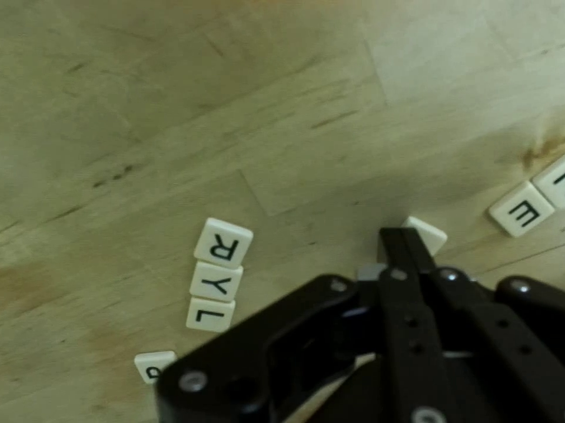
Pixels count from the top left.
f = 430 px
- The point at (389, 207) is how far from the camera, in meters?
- 0.164 m
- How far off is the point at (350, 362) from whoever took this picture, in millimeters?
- 123 mm
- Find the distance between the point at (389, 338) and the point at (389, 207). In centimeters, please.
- 8.2 cm
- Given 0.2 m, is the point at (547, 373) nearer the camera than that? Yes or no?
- yes
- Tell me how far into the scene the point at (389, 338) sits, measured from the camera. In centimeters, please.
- 9.0 cm
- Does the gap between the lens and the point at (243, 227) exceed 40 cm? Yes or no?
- no
